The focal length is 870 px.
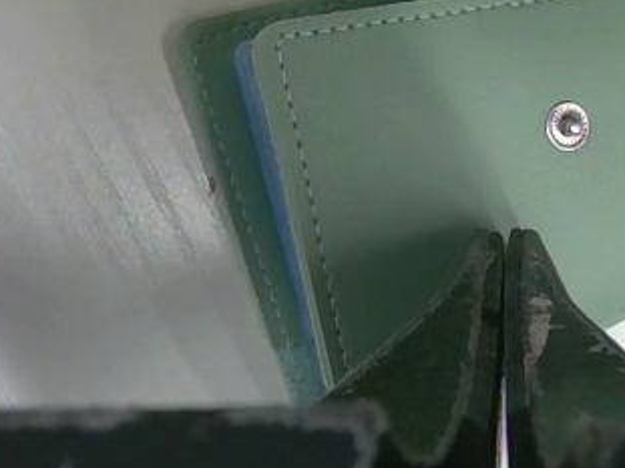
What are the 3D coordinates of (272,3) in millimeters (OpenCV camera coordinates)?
(-7, -40, 154)

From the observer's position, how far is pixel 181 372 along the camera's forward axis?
15.3 cm

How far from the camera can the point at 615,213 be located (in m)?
0.155

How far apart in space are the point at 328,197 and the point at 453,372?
0.054m

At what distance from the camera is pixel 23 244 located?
144 mm

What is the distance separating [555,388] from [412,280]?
0.206ft

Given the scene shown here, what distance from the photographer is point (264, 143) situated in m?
0.136

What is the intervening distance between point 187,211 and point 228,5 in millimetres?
35

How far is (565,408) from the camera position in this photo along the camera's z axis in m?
0.075

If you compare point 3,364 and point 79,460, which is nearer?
point 79,460

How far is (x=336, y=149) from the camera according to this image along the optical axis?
136mm

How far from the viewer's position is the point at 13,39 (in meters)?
0.141

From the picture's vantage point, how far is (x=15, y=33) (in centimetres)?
14.1

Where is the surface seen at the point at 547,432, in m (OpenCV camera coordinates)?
(0.018, 0.016, 0.067)

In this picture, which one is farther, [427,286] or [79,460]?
[427,286]

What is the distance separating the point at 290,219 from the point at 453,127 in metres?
0.031

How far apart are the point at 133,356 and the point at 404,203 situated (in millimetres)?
49

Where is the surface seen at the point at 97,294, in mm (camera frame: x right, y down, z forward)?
(-32, 9, 148)

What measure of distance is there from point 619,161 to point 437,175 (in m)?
0.038

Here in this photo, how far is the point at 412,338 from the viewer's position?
0.098 meters
